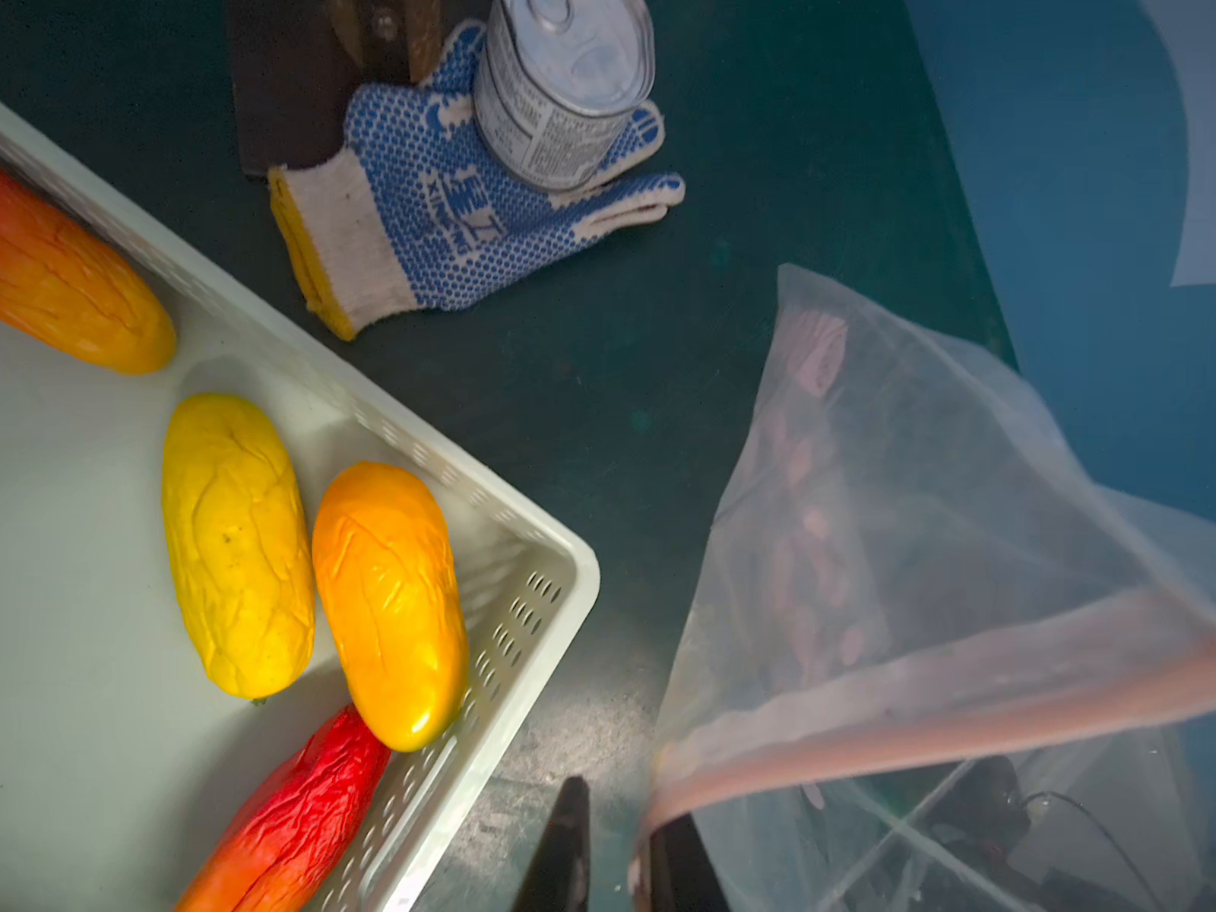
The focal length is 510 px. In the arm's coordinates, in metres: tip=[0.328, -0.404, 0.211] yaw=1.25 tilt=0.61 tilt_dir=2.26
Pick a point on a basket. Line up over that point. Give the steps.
Basket: at (528, 602)
Where the gripper would land: (496, 613)
Gap right in the image ≈ 0.012 m
Gap up in the image ≈ 0.008 m
Image right, in the arm's axes = (cos(yaw), sin(yaw)) = (cos(1.25), sin(1.25)) = (0.315, 0.949)
Image up, in the arm's axes = (-sin(yaw), cos(yaw)) = (-0.949, 0.315)
Move = gap right × image right + gap up × image up = 0.012 × (0.315, 0.949) + 0.008 × (-0.949, 0.315) = (-0.004, 0.014) m
Goal = tip + move = (0.328, -0.404) + (-0.004, 0.014) = (0.324, -0.390) m
Distance to move = √((-0.004)² + 0.014²) = 0.015 m
Already lined up (within 0.02 m)? 0.015 < 0.02, so yes
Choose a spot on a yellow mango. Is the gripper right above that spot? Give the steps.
Yellow mango: at (235, 546)
Where the gripper would land: (496, 613)
Gap right in the image ≈ -0.104 m
Gap up in the image ≈ 0.036 m
Image right, in the arm's axes = (cos(yaw), sin(yaw)) = (cos(1.25), sin(1.25)) = (0.315, 0.949)
Image up, in the arm's axes = (-sin(yaw), cos(yaw)) = (-0.949, 0.315)
Move = gap right × image right + gap up × image up = -0.104 × (0.315, 0.949) + 0.036 × (-0.949, 0.315) = (-0.067, -0.087) m
Goal = tip + move = (0.328, -0.404) + (-0.067, -0.087) = (0.261, -0.491) m
Distance to move = √((-0.067)² + (-0.087)²) = 0.110 m
Lined up (within 0.02 m)? 0.110 ≥ 0.02, so no
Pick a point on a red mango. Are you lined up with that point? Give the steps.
Red mango: at (299, 812)
Where the gripper would land: (496, 613)
Gap right in the image ≈ -0.081 m
Gap up in the image ≈ -0.065 m
Image right, in the arm's axes = (cos(yaw), sin(yaw)) = (cos(1.25), sin(1.25)) = (0.315, 0.949)
Image up, in the arm's axes = (-sin(yaw), cos(yaw)) = (-0.949, 0.315)
Move = gap right × image right + gap up × image up = -0.081 × (0.315, 0.949) + (-0.065) × (-0.949, 0.315) = (0.036, -0.097) m
Goal = tip + move = (0.328, -0.404) + (0.036, -0.097) = (0.364, -0.501) m
Distance to move = √(0.036² + (-0.097)²) = 0.103 m
Lined up (within 0.02 m)? 0.103 ≥ 0.02, so no
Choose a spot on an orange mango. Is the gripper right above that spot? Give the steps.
Orange mango: at (390, 606)
Where the gripper would land: (496, 613)
Gap right in the image ≈ -0.047 m
Gap up in the image ≈ 0.013 m
Image right, in the arm's axes = (cos(yaw), sin(yaw)) = (cos(1.25), sin(1.25)) = (0.315, 0.949)
Image up, in the arm's axes = (-sin(yaw), cos(yaw)) = (-0.949, 0.315)
Move = gap right × image right + gap up × image up = -0.047 × (0.315, 0.949) + 0.013 × (-0.949, 0.315) = (-0.027, -0.041) m
Goal = tip + move = (0.328, -0.404) + (-0.027, -0.041) = (0.301, -0.445) m
Distance to move = √((-0.027)² + (-0.041)²) = 0.049 m
Lined up (within 0.02 m)? 0.049 ≥ 0.02, so no
